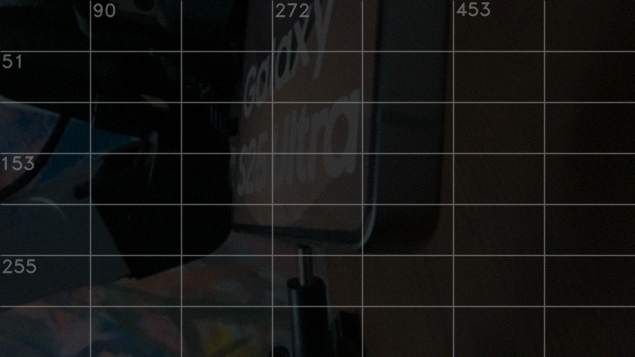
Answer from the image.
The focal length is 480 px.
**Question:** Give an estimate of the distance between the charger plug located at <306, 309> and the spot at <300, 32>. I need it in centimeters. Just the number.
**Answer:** 4.9

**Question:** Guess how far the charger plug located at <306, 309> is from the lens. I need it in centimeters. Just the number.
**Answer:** 8.8

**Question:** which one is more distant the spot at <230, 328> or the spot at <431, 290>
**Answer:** spot at <230, 328>

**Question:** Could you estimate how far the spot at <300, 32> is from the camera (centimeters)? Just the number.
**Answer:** 8.0

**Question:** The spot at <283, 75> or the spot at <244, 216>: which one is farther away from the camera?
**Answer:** spot at <244, 216>

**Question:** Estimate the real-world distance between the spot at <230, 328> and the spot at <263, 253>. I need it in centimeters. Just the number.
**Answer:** 27.4

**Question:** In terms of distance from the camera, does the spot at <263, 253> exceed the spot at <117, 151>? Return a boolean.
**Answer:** True

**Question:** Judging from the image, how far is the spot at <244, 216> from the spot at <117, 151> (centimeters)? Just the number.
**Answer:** 17.9

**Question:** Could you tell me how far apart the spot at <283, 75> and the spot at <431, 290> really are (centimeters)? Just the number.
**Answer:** 35.9

